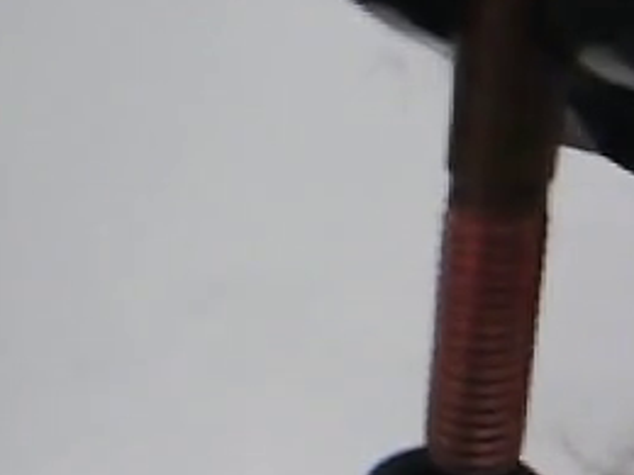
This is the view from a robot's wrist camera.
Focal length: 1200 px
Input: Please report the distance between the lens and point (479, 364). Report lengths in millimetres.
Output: 100
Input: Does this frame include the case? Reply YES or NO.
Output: NO
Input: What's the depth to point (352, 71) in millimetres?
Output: 696
